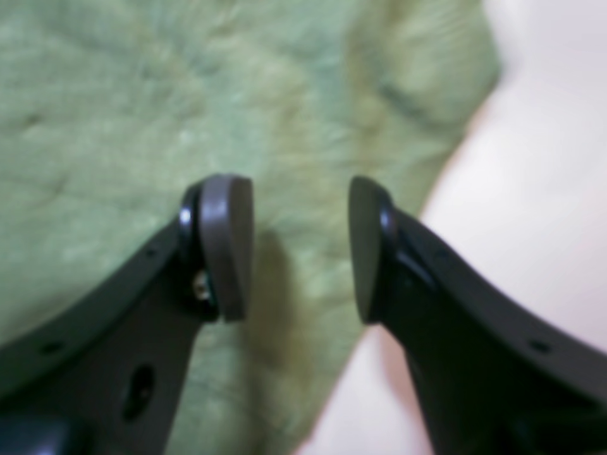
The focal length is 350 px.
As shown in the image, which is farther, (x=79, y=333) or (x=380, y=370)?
(x=380, y=370)

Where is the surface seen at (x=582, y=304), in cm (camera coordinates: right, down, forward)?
(13.5, 3.8, 16.8)

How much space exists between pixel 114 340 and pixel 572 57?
216mm

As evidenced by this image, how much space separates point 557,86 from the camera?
16.1cm

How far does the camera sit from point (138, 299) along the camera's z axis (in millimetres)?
67

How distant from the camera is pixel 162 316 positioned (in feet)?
0.247

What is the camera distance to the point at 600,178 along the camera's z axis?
0.169m

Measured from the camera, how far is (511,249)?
155mm

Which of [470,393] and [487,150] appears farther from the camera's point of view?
[487,150]

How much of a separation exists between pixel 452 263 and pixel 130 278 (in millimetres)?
69

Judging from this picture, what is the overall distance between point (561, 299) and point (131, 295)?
18.4 cm

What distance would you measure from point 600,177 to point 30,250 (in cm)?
24.2

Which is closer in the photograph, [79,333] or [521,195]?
[79,333]

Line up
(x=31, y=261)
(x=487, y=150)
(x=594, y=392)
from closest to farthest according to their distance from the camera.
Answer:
(x=594, y=392) < (x=31, y=261) < (x=487, y=150)

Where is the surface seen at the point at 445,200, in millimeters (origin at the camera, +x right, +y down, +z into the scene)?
(60, -11, 147)

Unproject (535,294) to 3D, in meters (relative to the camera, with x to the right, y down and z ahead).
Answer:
(0.107, 0.031, 0.159)

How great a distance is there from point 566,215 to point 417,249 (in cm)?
12.9

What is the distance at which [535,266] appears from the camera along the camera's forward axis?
0.520 feet

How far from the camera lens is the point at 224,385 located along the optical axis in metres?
0.125

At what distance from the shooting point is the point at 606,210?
17.1 cm

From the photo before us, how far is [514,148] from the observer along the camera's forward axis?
154 mm

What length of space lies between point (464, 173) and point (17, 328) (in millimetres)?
173

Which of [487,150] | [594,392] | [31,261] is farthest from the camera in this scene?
[487,150]
